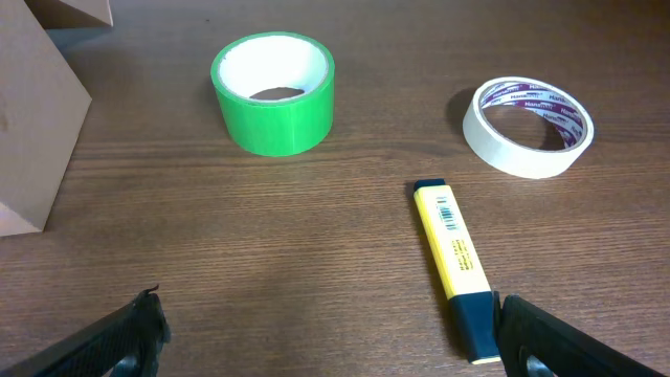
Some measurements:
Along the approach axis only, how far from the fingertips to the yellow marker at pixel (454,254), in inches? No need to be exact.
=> 4
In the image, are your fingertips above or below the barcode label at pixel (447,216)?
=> Below
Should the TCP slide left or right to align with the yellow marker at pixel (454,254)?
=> right
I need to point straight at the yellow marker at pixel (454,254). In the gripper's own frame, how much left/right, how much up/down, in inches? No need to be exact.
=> right by 3, down by 2
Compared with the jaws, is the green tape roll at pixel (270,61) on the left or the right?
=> left
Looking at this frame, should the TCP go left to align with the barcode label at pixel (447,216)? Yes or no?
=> No
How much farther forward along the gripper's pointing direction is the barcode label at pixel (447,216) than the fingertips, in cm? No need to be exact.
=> 12
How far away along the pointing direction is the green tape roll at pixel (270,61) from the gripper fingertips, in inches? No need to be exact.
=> 9
